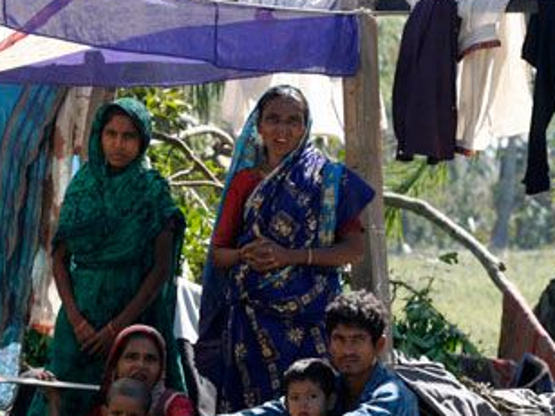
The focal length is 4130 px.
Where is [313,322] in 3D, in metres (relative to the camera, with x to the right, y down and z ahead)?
(0.13, 0.41, 14.80)

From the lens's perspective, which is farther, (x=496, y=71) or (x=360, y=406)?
(x=496, y=71)

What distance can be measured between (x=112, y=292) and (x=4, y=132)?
9.79 feet

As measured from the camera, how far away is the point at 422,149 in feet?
53.3

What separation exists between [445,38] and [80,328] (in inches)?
79.3

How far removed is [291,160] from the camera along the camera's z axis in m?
14.8

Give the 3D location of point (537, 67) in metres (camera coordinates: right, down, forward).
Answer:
(1.01, -0.54, 16.05)

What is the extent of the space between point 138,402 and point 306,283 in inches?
49.3

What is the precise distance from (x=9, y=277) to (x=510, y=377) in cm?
296

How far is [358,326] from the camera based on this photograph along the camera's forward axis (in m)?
12.7

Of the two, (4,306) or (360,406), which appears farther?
(4,306)

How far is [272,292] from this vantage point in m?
14.8

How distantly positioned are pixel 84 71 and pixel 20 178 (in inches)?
27.9

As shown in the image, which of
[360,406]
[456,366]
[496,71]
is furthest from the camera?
[456,366]

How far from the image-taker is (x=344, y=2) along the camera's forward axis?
53.1ft

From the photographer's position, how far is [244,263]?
14.9 metres

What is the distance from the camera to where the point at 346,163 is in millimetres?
15476

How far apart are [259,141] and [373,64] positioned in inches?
23.4

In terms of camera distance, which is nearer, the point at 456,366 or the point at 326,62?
the point at 326,62

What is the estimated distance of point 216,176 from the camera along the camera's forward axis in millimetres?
26267

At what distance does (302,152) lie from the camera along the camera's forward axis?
48.7ft

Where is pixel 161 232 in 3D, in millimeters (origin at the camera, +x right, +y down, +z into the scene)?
(-428, 90, 15270)

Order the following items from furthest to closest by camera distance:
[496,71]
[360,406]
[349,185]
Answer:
[496,71] → [349,185] → [360,406]
